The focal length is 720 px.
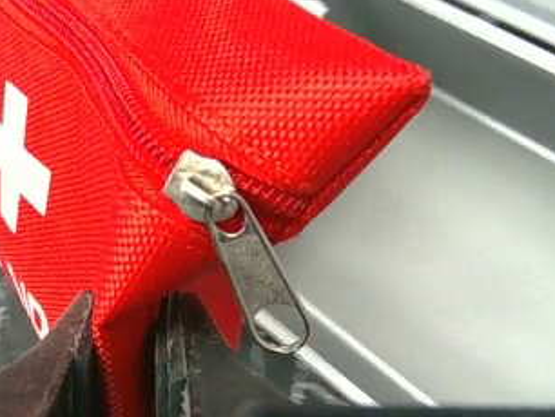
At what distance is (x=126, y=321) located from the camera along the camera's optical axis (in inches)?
4.70

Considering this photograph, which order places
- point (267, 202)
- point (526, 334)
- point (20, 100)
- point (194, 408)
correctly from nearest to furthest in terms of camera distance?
point (194, 408), point (267, 202), point (20, 100), point (526, 334)

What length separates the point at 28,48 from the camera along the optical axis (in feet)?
0.516

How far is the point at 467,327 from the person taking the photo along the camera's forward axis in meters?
0.400

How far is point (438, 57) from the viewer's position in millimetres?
379

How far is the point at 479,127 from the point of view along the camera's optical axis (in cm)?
41.9

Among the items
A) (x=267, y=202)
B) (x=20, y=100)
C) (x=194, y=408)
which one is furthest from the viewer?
(x=20, y=100)

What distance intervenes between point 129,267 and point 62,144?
44 millimetres

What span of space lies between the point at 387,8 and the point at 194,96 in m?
0.252

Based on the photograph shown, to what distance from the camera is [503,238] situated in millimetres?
404

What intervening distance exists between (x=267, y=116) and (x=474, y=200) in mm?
314

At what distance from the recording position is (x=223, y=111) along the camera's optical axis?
0.391ft

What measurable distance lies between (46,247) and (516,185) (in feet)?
1.001

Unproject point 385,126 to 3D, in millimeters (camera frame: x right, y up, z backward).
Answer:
(17, 13, -118)

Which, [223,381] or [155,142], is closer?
[223,381]

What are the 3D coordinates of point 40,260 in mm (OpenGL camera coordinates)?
(-57, -12, -167)

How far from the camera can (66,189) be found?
0.498 feet

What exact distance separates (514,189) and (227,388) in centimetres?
34.5

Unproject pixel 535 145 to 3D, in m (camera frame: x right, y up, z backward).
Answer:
(0.137, 0.033, -0.407)

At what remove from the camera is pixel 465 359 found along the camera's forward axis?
39.7cm

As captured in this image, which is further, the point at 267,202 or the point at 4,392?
the point at 267,202

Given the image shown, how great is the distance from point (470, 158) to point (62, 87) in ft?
1.016
